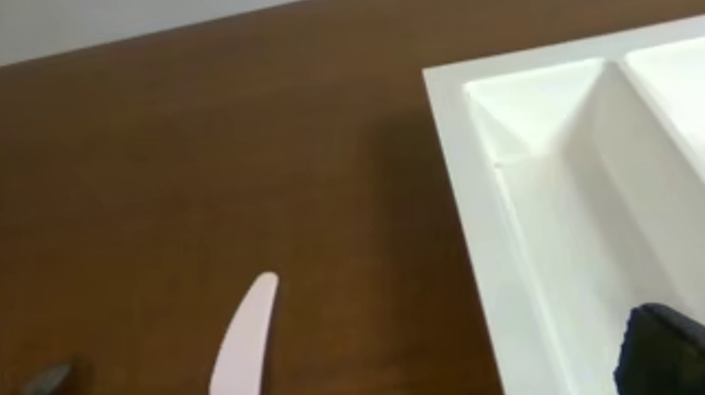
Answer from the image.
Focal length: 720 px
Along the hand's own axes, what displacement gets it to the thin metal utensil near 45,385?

10.6 cm to the left; 17.8 cm down; 15.1 cm forward

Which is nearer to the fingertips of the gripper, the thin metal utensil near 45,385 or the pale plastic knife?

the pale plastic knife

